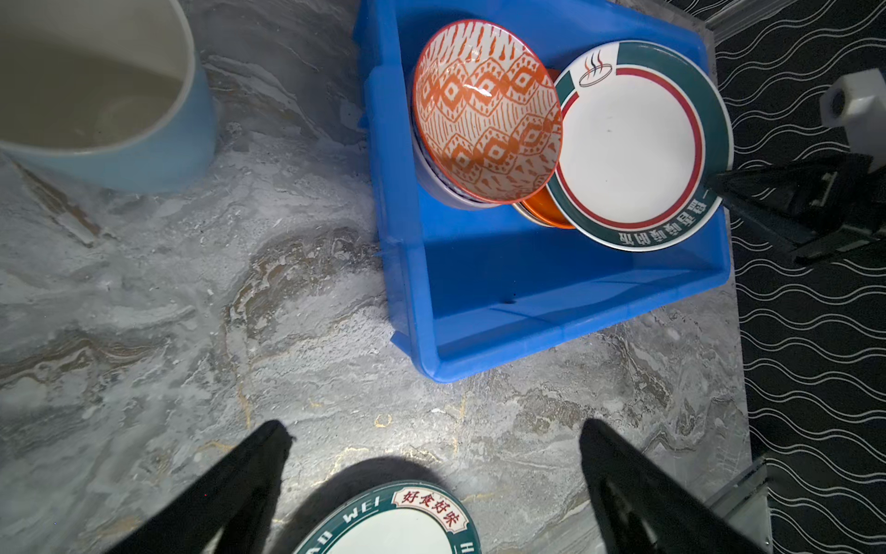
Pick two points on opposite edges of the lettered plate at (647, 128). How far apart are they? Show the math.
Real size ≈ 18.1 cm
Edge pixels: (634, 250), (650, 42)
Size in the image = √((650 - 634)² + (250 - 42)²) = 209 px
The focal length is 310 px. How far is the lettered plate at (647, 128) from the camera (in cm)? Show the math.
Distance from the camera = focal length × real size / size in the image = 310 × 18.1 / 209 = 26.8 cm
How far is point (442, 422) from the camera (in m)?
0.281
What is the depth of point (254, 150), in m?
0.224
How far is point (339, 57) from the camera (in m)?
0.255
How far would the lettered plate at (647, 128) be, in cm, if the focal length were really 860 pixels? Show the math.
Distance from the camera = focal length × real size / size in the image = 860 × 18.1 / 209 = 74.5 cm
